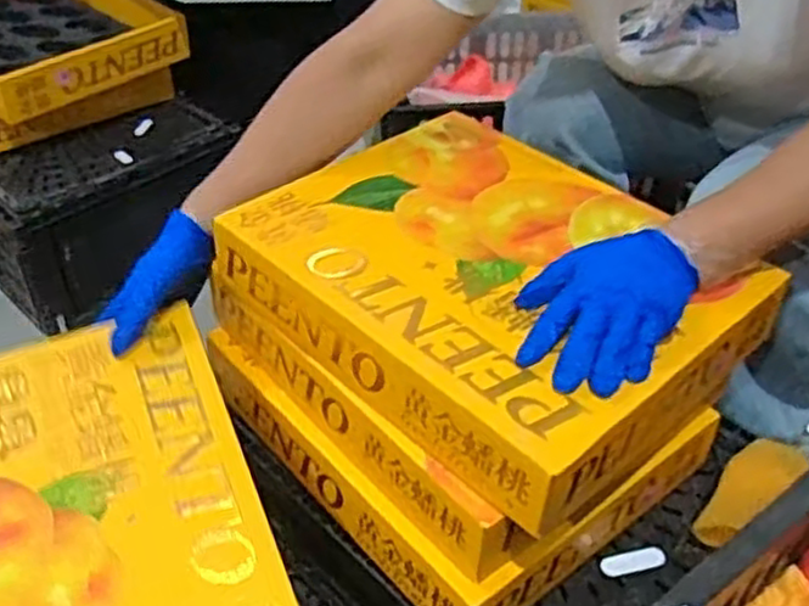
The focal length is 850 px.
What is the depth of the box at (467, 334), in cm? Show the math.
Edge pixels: (286, 184), (654, 452)
True size ≈ 41.9 cm
Size in the image = √((654 - 286)² + (452 - 184)²) = 455 px
Distance from the camera = focal length × true size / size in the image = 850 × 41.9 / 455 = 78.3 cm
